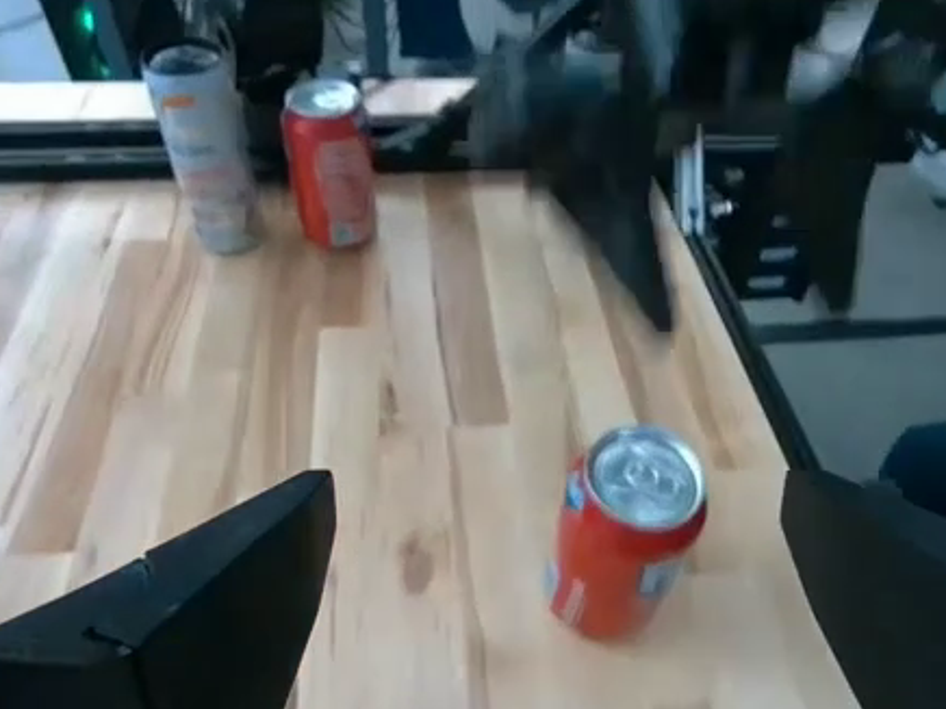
Planning a pinch grasp on the pale can at <189, 79>: how wide is it? In centimeters, please.

about 5.5cm

How long would the pale can at <189, 79> be if I held it up to a ruler? In centimeters, please.

about 15.6cm

